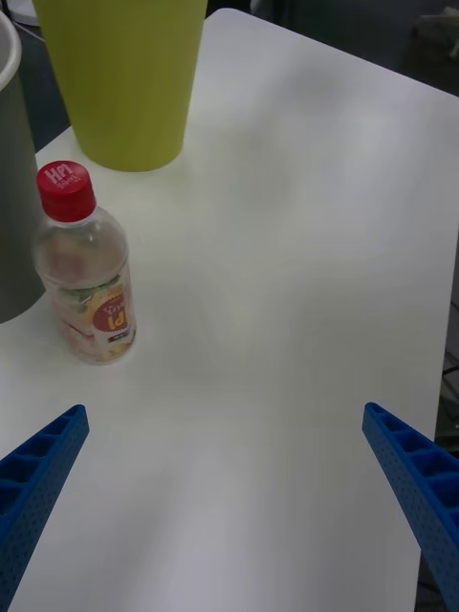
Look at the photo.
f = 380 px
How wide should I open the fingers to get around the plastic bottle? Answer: 2.4 in
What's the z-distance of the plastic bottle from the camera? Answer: 10.0 in
